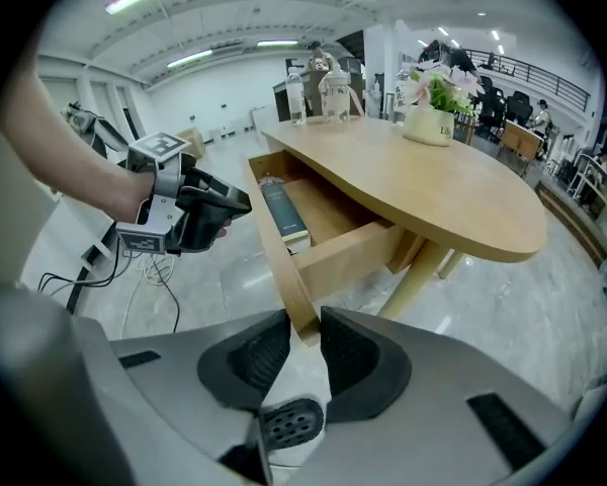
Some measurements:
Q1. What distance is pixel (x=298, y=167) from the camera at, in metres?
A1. 0.394

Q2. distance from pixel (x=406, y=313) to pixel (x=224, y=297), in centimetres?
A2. 69.2

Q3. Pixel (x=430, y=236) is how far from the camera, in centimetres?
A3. 10.4

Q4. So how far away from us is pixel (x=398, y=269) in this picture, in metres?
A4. 0.197

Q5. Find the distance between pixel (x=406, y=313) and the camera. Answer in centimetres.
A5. 44.7

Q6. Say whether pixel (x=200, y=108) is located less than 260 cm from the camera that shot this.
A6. No.

